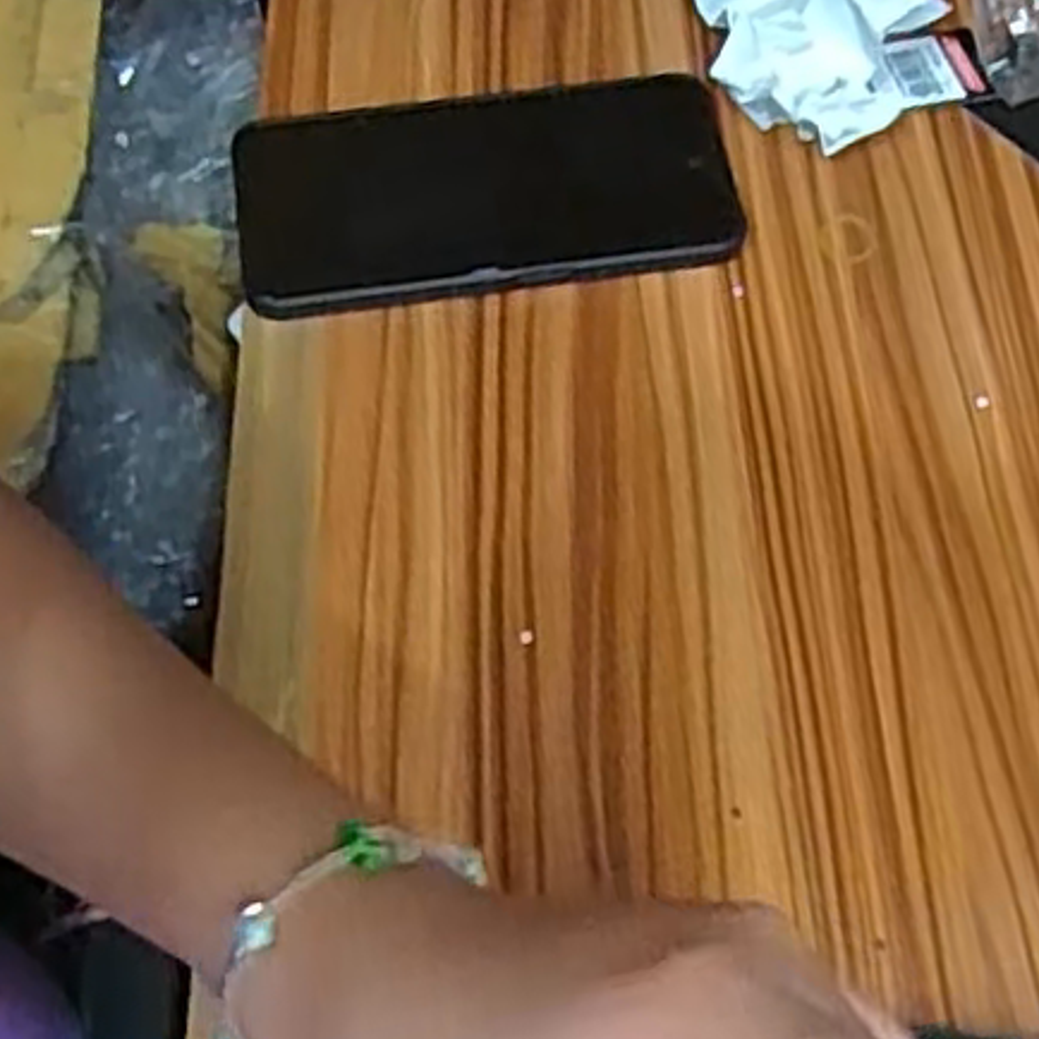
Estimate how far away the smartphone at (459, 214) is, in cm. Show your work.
Opposite edges: (234, 227), (732, 168)
Physical size across the view: about 17.3 cm
Size in the image = sqrt((732 - 234)^2 + (227 - 168)^2) = 501 px
Focal length: about 1470 px
Depth = focal length * physical size / size in the image = 1470 * 17.3 / 501 = 50.8 cm
